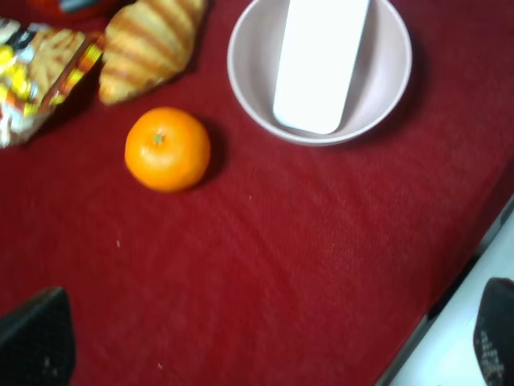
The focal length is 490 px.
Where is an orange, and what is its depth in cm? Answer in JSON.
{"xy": [167, 148], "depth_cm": 41.8}
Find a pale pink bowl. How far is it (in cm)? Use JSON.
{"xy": [242, 72], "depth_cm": 42.9}
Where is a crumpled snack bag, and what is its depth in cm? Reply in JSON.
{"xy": [36, 65], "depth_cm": 45.9}
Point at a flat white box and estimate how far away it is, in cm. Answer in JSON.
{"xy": [320, 60], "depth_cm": 41.8}
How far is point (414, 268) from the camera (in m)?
0.435
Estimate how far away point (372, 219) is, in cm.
44.5
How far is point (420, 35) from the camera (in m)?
0.475
